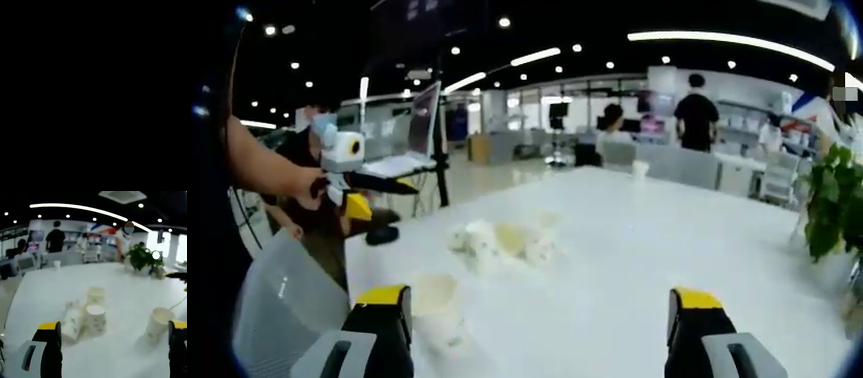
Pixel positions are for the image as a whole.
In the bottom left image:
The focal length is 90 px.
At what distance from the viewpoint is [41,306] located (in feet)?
1.197

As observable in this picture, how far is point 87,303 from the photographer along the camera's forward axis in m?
0.310

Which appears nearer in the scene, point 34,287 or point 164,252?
point 34,287

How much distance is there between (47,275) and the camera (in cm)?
74.1

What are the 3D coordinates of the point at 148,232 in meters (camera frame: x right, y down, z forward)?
(3.466, -3.472, 4.841)

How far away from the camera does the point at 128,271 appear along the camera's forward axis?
949 mm

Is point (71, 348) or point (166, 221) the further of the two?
point (166, 221)

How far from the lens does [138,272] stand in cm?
91.2

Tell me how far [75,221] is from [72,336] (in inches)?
220.86

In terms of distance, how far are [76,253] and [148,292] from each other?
3.140 ft

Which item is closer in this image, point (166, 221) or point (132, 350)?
point (132, 350)

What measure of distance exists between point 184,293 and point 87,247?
311.4 centimetres

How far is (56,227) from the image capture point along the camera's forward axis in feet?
6.642

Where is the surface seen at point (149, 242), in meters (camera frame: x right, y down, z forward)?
(3.518, -2.781, 4.923)

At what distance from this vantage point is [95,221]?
4839mm

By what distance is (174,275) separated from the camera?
0.286 meters

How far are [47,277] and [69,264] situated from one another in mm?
461
